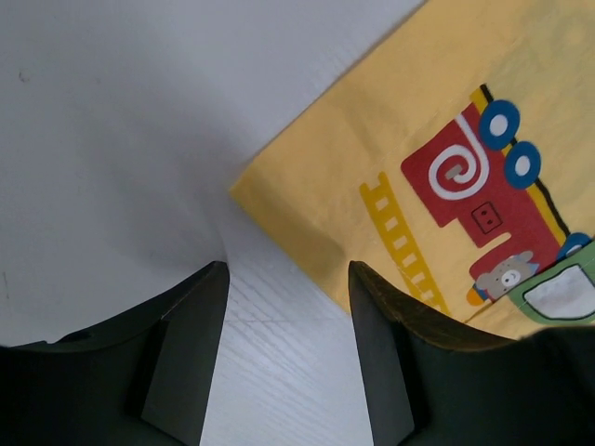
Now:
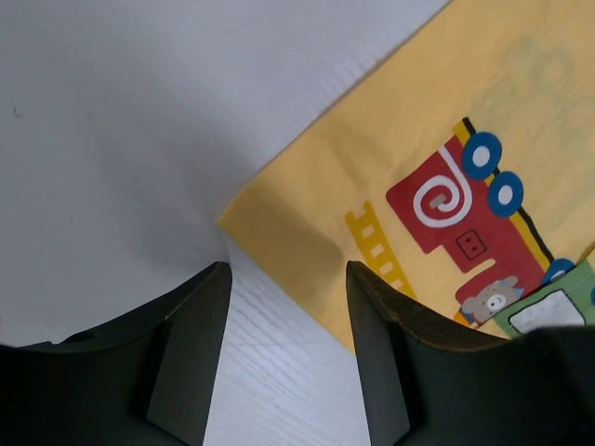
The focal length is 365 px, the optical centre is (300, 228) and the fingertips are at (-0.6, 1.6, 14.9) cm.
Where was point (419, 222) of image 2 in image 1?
[434, 194]
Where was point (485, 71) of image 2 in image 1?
[504, 35]
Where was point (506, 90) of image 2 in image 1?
[525, 56]
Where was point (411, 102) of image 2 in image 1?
[428, 68]
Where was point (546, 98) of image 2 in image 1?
[566, 64]
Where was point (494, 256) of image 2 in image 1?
[509, 230]
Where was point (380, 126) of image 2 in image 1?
[396, 92]
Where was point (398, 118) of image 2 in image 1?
[414, 84]
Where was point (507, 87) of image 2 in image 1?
[526, 53]
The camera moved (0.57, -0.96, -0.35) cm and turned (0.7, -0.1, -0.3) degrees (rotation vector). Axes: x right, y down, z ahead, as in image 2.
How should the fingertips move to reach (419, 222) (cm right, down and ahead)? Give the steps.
In image 1: (434, 194)
Lens distortion: small
With the camera's turn undone = (434, 194) rotated by (-0.7, 0.1, 0.3) degrees = (435, 199)
Shift in y = 199 - 222 = -23 px
Pixels from centre = 199 - 228 = -29 px
Depth = (focal length × move down - pixels from centre × move ahead) / shift = (365 × (-0.96) - (-29) × (-0.35)) / (-23) = (-350.4 - 10.15) / (-23) = -360.55 / (-23) = 15.7 cm
Right of the camera = (x - centre x) × depth / focal length = (419 - 300) × 15.7 / 365 = 5.1 cm
Down from the camera = (y - centre y) × depth / focal length = (222 - 228) × 15.7 / 365 = -0.3 cm
From the fingertips = (right, down, depth) - fingertips = (5.1, -0.3, 15.7) - (-0.6, 1.6, 14.9) = (5.7, -1.9, 0.8) cm
Between the fingers? no
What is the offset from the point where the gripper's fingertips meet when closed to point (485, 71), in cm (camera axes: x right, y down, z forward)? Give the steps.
In image 1: (504, 35)
Lens distortion: small
With the camera's turn undone = (504, 35) rotated by (-0.7, 0.1, 0.3) degrees = (505, 42)
Shift in y = 42 - 71 = -29 px
Pixels from centre = 42 - 228 = -186 px
Depth = (focal length × move down - pixels from centre × move ahead) / shift = (365 × (-0.96) - (-186) × (-0.35)) / (-29) = (-350.4 - 65.1) / (-29) = -415.5 / (-29) = 14.3 cm
Right of the camera ≈ 7.4 cm
Down from the camera ≈ -6.2 cm
From the fingertips = (right, down, depth) - fingertips = (7.4, -6.2, 14.3) - (-0.6, 1.6, 14.9) = (8.0, -7.8, -0.6) cm
Between the fingers? no
